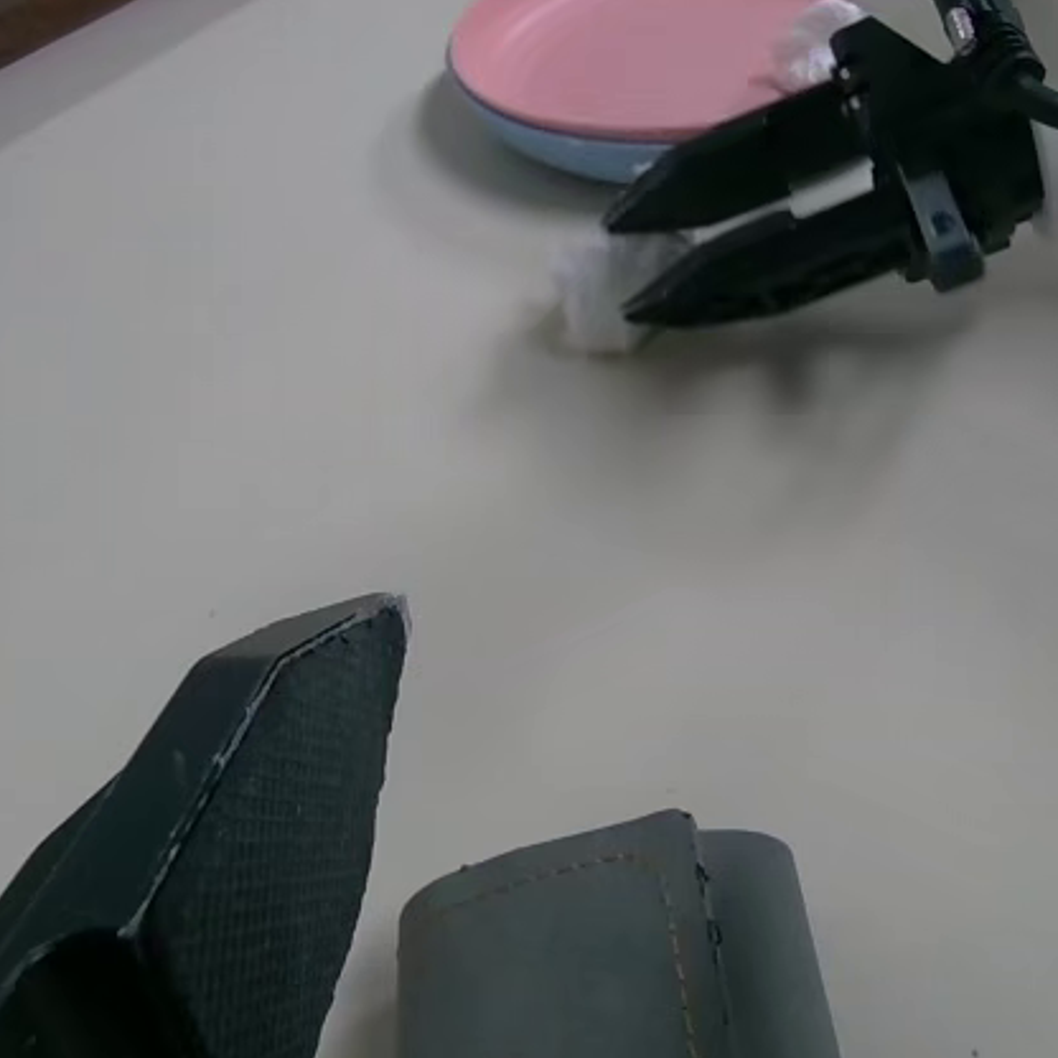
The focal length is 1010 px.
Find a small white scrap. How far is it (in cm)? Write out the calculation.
Location: (601, 270)
Edges: (621, 237), (621, 352)
Size in the image = 352 − 237 = 115 px
Actual size ≈ 3.2 cm
Depth = focal length × actual size / size in the image = 1010 × 3.2 / 115 = 28.1 cm
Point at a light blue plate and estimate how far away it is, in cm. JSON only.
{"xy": [611, 161], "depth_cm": 32.4}
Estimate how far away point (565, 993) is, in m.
0.136
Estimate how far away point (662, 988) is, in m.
0.135
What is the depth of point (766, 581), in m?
0.225
